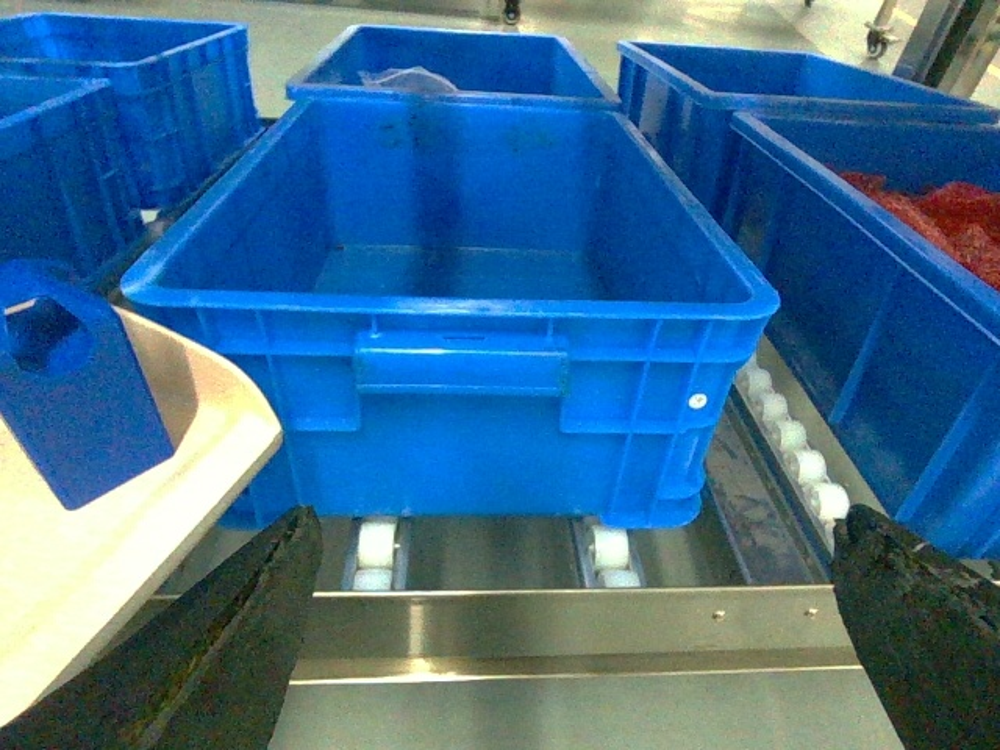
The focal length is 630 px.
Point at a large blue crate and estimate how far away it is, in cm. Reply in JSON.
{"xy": [474, 328], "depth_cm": 29.6}
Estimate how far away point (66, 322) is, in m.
0.230
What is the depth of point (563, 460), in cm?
35.8
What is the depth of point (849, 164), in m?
0.695
